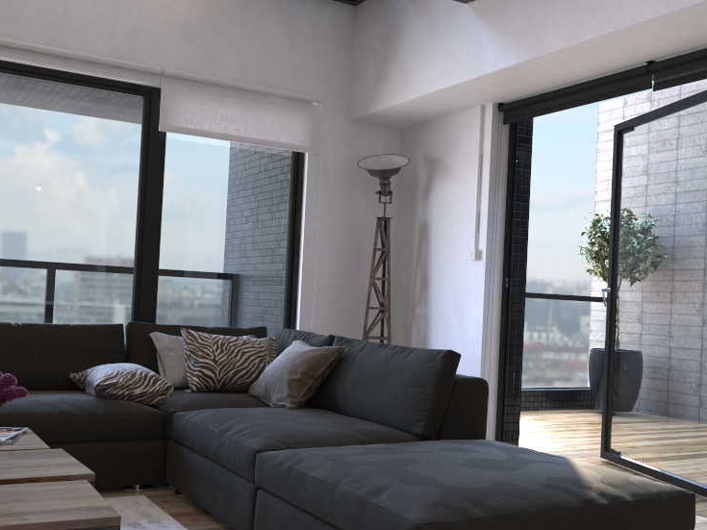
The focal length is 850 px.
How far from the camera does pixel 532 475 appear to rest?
2.43 meters

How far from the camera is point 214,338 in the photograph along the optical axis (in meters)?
4.31

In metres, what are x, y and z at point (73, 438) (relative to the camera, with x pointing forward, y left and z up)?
(3.55, 1.15, -0.71)

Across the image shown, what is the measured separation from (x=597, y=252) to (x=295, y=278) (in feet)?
11.2

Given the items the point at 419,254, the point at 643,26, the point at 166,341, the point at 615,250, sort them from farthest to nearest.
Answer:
the point at 419,254
the point at 615,250
the point at 166,341
the point at 643,26

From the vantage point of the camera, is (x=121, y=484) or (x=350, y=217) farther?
(x=350, y=217)

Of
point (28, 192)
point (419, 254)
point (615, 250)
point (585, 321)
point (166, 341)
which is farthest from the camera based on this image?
point (585, 321)

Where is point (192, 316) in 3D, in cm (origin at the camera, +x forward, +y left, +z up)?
(515, 96, -31)

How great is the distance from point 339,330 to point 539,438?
1673 mm

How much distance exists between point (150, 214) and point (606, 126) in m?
5.20

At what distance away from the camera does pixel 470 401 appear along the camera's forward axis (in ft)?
10.9

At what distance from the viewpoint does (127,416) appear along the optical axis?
366 centimetres

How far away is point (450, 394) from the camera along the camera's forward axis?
3290 millimetres

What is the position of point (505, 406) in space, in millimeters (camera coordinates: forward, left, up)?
(4935, -888, -826)

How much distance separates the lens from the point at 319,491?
2.44 metres

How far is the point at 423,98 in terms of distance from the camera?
16.1 ft

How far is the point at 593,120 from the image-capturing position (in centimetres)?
4254

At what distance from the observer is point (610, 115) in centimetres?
845

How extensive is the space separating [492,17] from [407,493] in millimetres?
2867

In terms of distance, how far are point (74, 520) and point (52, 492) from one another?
273mm

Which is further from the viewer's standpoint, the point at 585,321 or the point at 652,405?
the point at 585,321

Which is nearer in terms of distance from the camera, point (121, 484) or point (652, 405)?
point (121, 484)

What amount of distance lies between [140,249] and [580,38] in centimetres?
271
